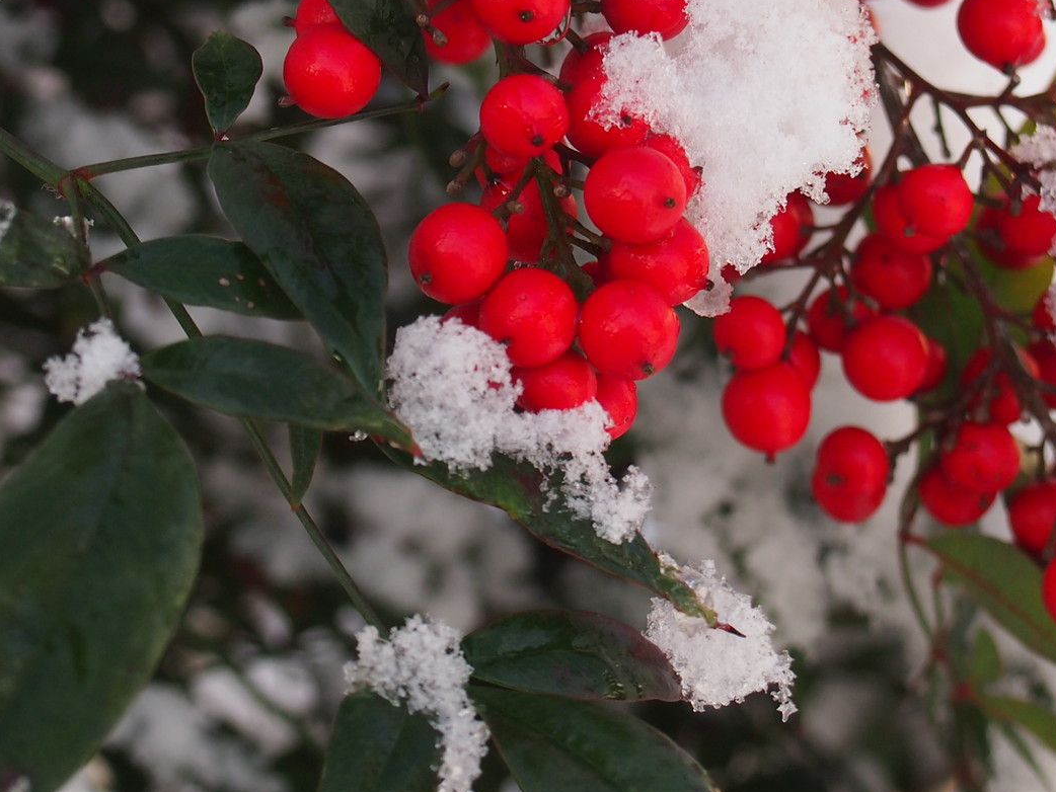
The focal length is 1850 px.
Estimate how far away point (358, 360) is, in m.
0.136
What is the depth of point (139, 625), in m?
0.127
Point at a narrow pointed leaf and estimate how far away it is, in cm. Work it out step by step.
Pixel: (562, 524)
Edge pixels: (387, 454), (713, 617)
Span in pixels = √((713 - 387)² + (617 - 454)²) = 364 px
Physical span ≈ 2.9 cm
Depth = focal length × physical span / span in pixels = 1850 × 2.9 / 364 = 14.7 cm
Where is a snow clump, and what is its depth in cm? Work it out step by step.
Pixel: (428, 693)
Edge pixels: (393, 631), (478, 779)
Span in pixels = √((478 - 393)² + (779 - 631)²) = 171 px
Physical span ≈ 1.5 cm
Depth = focal length × physical span / span in pixels = 1850 × 1.5 / 171 = 16.2 cm
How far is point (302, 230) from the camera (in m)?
0.144
